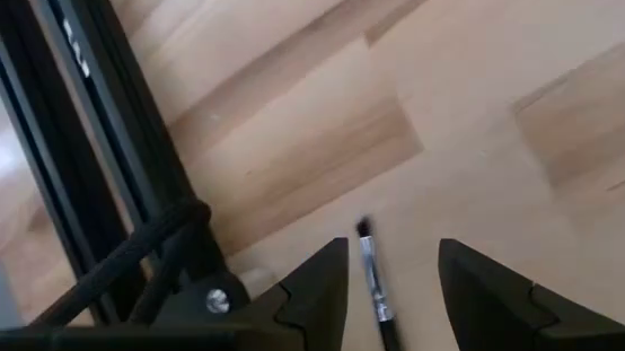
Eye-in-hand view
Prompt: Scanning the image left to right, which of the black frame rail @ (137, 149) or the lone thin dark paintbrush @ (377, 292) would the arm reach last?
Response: The lone thin dark paintbrush.

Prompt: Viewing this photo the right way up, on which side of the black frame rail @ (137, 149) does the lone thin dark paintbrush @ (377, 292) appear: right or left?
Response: Right.

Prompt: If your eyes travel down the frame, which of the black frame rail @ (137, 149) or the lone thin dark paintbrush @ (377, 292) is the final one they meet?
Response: The lone thin dark paintbrush.

